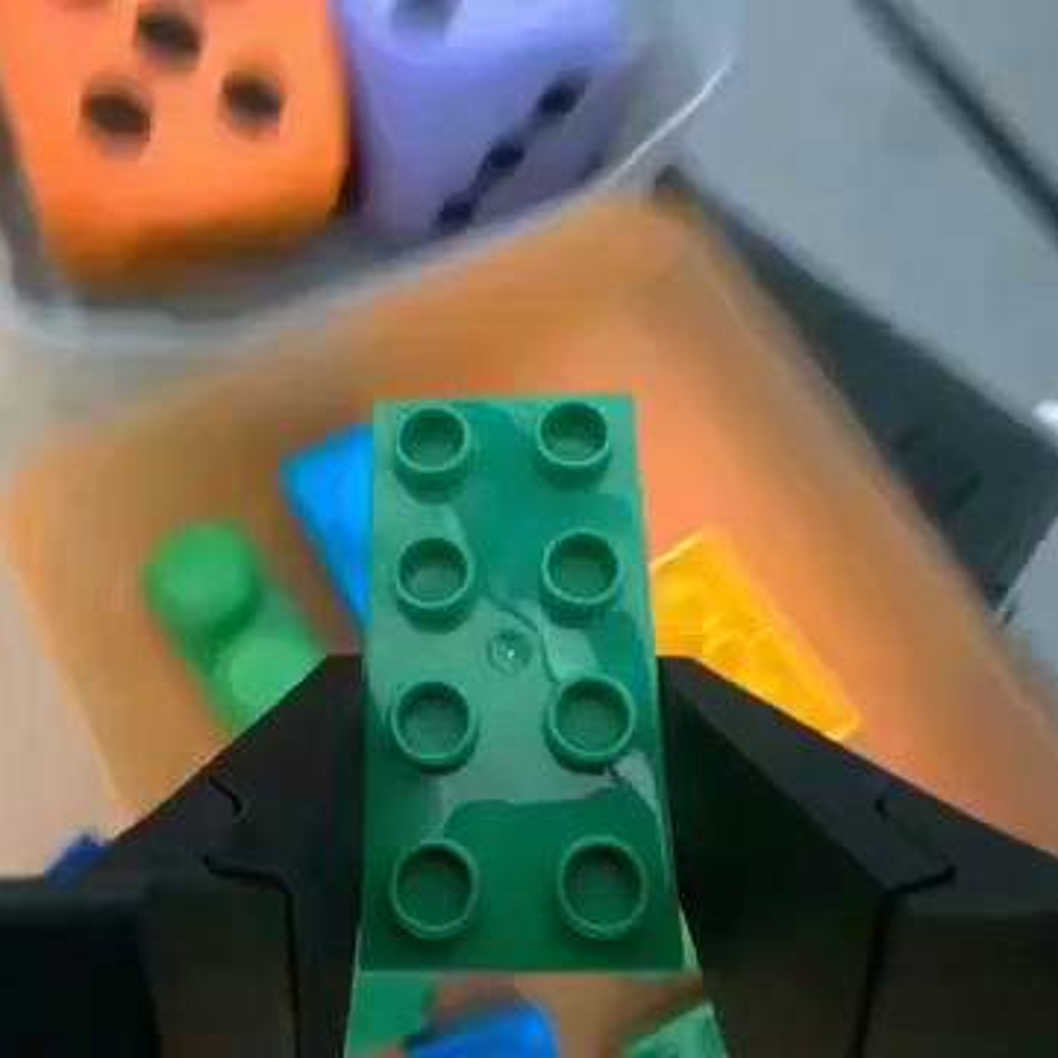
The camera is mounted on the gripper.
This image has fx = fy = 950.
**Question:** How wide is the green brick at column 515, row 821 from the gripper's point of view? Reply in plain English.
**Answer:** roughly 0.029m

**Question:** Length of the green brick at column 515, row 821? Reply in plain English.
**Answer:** Looks like 0.060m.

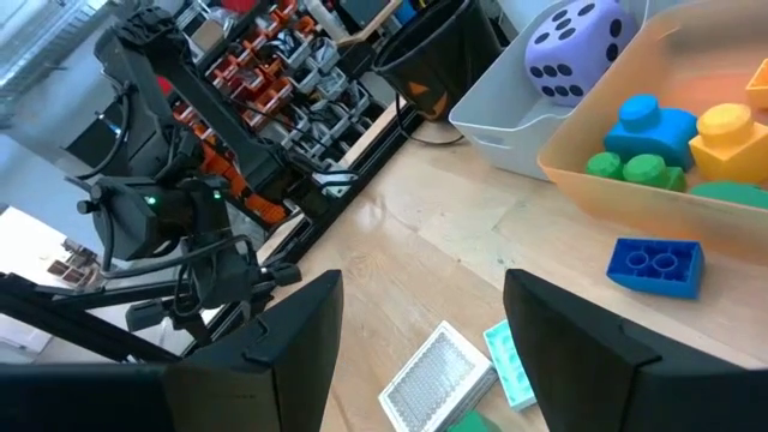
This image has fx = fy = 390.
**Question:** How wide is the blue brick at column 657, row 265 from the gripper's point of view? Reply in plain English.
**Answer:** roughly 0.036m

